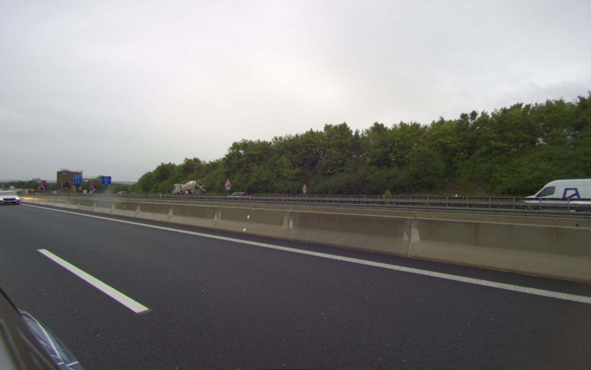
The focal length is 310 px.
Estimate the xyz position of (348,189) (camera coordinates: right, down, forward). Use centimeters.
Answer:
(922, 88, 4948)

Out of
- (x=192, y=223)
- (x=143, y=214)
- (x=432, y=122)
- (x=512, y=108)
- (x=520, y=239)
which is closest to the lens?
(x=520, y=239)

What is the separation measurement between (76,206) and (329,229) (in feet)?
75.7

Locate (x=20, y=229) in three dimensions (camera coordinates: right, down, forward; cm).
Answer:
(-1067, 175, 1211)

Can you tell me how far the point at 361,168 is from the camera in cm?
4921

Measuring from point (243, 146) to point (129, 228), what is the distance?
6475 cm

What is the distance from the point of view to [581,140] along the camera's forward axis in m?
34.5

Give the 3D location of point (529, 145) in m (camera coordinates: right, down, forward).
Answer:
(29.49, -4.67, 38.01)

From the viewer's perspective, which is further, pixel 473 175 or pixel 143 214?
pixel 473 175

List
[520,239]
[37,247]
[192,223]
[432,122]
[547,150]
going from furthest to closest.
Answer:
[432,122] > [547,150] > [192,223] > [37,247] > [520,239]

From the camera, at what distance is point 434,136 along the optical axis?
146 feet

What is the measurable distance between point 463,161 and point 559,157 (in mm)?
10584

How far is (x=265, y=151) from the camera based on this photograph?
66.8 m

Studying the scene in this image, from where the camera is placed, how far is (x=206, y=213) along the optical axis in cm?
1172

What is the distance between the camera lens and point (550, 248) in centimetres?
503

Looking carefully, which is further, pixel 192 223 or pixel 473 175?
pixel 473 175

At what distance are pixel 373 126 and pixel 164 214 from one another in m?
54.4

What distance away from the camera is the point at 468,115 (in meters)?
42.3

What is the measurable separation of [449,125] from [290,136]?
1288 inches

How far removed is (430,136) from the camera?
44717mm

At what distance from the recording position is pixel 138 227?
12.5 metres

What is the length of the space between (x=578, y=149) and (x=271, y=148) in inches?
1884

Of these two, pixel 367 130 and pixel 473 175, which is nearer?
pixel 473 175
